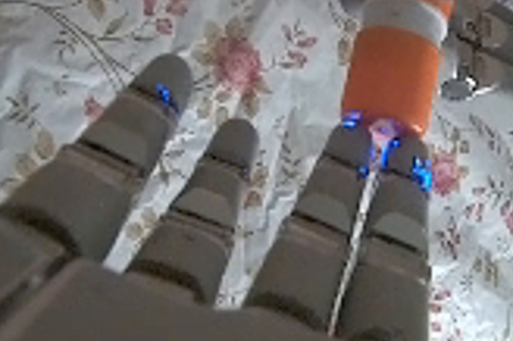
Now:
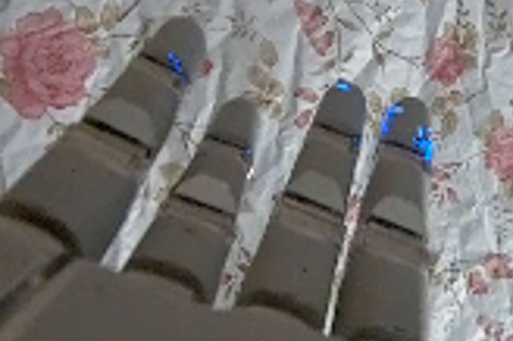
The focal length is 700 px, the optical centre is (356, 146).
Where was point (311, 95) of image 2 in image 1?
hidden
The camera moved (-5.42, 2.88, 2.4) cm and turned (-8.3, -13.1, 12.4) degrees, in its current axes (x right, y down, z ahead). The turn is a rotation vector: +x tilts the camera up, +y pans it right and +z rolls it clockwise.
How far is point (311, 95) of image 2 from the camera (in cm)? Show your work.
In image 1: hidden, so can't triangulate
Estimated depth ≈ 67.9 cm
